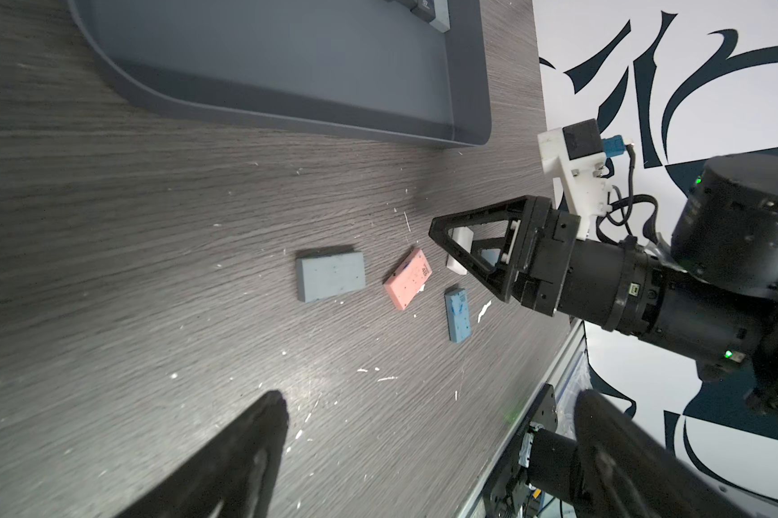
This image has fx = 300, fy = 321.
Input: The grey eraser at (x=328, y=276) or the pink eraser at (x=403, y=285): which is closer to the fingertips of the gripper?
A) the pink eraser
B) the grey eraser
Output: B)
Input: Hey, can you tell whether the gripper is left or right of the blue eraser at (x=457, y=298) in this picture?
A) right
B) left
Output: B)
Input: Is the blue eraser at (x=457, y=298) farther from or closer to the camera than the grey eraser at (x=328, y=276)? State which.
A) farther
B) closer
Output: A)
